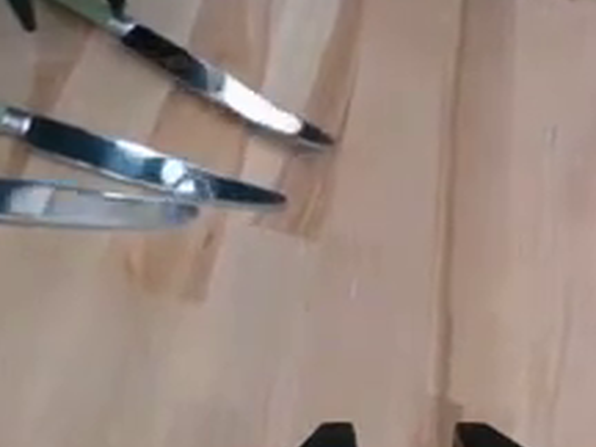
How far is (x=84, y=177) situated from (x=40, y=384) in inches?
4.01

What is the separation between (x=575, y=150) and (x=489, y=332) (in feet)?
0.464

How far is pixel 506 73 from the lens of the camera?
50.6 centimetres

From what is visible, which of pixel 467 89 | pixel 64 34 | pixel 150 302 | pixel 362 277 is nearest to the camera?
pixel 150 302

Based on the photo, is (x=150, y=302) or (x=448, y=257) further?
(x=448, y=257)

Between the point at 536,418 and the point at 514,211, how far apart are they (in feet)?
0.375

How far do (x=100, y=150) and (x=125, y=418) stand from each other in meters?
0.129

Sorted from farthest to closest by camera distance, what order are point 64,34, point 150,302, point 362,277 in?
point 64,34 > point 362,277 > point 150,302

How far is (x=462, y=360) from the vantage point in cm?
37.1

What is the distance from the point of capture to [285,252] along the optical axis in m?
0.389

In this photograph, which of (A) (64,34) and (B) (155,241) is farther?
(A) (64,34)

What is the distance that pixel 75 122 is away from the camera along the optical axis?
1.348 ft

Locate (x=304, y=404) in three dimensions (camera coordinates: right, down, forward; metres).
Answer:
(0.003, 0.069, 0.342)

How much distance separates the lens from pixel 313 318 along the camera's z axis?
1.211 ft

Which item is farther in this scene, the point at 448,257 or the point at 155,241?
the point at 448,257

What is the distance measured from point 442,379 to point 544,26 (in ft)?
0.888

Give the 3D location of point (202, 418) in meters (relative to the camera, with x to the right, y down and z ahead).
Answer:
(-0.035, 0.072, 0.329)

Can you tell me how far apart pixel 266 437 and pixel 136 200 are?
12.0cm

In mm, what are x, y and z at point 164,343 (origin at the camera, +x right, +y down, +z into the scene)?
(-51, 46, 346)

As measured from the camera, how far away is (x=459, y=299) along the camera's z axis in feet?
1.289

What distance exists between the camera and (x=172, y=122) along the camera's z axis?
42.5 cm

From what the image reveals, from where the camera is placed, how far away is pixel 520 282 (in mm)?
406

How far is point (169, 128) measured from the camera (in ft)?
1.387
